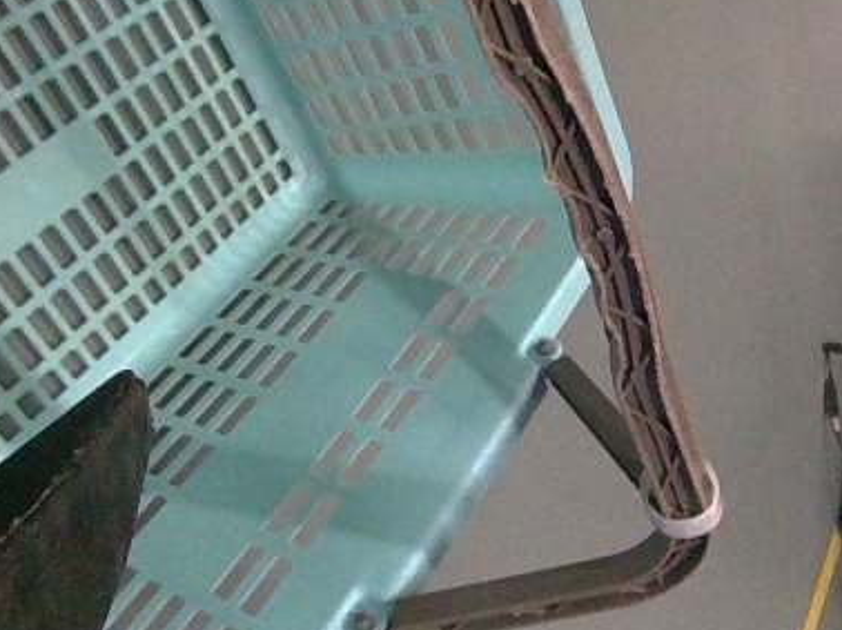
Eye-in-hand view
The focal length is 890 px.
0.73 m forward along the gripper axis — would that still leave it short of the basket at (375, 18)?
Nope

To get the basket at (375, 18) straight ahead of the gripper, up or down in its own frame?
Down

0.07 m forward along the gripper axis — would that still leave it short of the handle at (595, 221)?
Yep

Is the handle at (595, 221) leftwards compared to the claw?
Nope

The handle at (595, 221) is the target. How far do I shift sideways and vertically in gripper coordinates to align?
Right: 3 cm, down: 4 cm

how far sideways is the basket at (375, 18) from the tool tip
Left: 3 cm

